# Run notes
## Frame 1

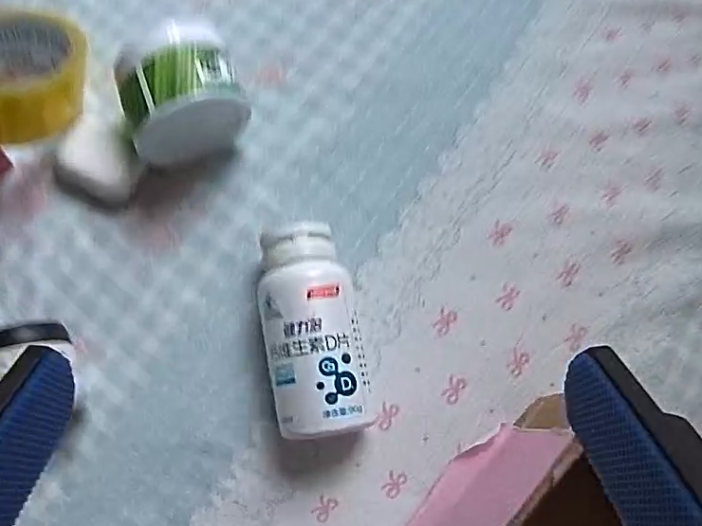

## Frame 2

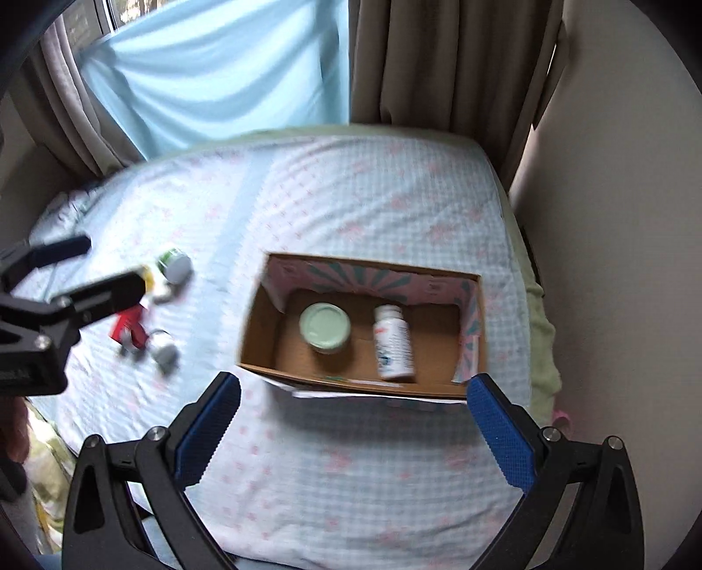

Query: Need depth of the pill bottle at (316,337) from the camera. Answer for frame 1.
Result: 10.6 inches.
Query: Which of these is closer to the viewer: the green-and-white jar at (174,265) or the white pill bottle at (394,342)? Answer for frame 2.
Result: The white pill bottle.
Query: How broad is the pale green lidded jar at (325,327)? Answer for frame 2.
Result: 3.1 inches.
